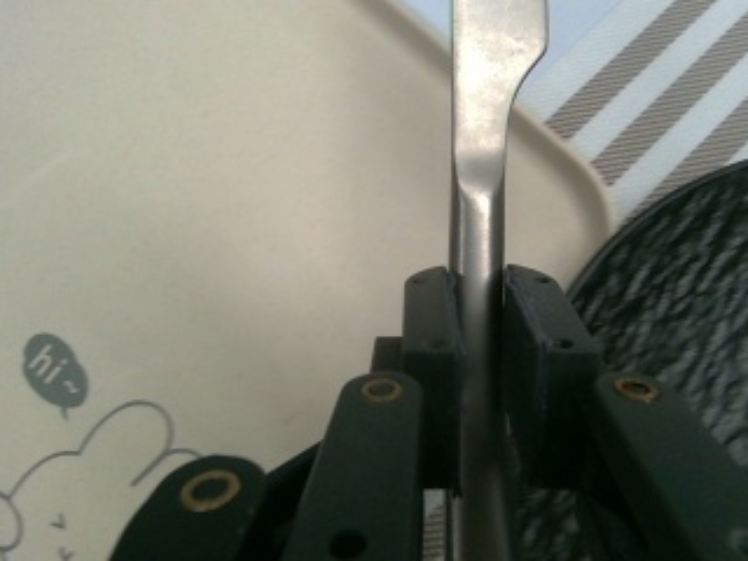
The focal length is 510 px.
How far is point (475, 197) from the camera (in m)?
0.095
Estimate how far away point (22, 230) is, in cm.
19.4
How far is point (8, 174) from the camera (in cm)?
19.9
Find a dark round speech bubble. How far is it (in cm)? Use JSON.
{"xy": [54, 375], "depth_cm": 18.0}
